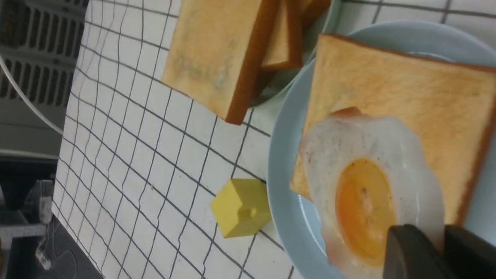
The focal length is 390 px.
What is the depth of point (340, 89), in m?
0.256
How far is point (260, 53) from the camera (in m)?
0.297
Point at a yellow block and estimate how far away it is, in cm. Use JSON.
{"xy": [239, 206], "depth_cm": 30.8}
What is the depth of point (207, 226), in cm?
39.0
